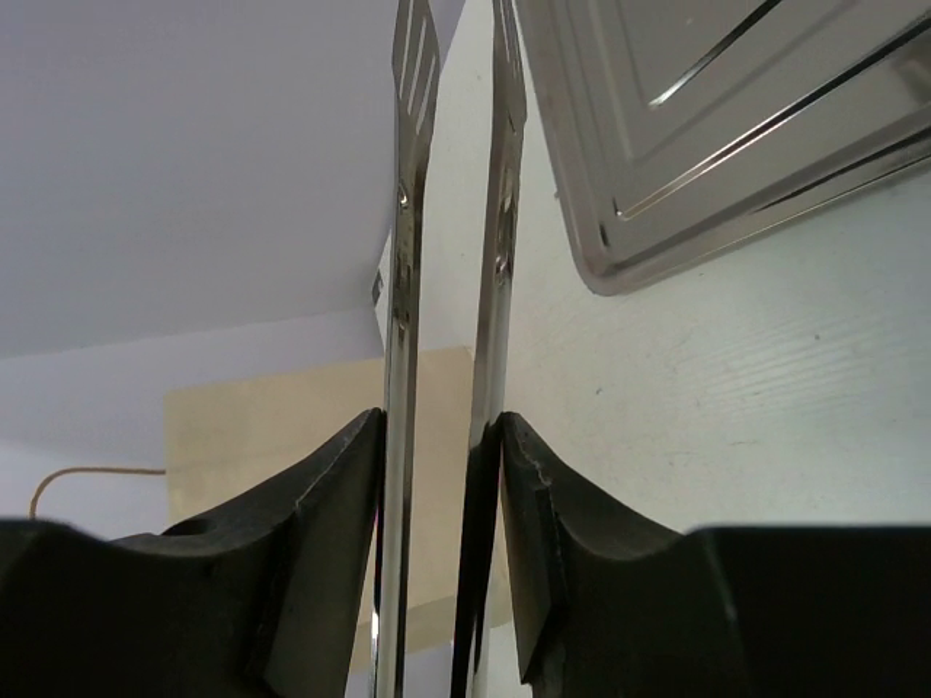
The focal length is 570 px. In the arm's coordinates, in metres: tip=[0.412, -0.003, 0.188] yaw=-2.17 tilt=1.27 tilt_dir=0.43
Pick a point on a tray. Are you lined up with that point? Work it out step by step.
Tray: at (700, 130)
Going straight down, the gripper lands at: (889, 348)
Offset right in the image ≈ -0.104 m
Offset up in the image ≈ 0.073 m
Image right, in the arm's axes = (cos(yaw), sin(yaw)) = (cos(-2.17), sin(-2.17)) = (-0.564, -0.826)
Image up, in the arm's axes = (-sin(yaw), cos(yaw)) = (0.826, -0.564)
Move = offset right × image right + offset up × image up = -0.104 × (-0.564, -0.826) + 0.073 × (0.826, -0.564) = (0.119, 0.045) m
New position = tip + move = (0.412, -0.003) + (0.119, 0.045) = (0.531, 0.042) m
Distance to move = √(0.119² + 0.045²) = 0.127 m
Lined up (within 0.02 m)? 0.127 ≥ 0.02, so no
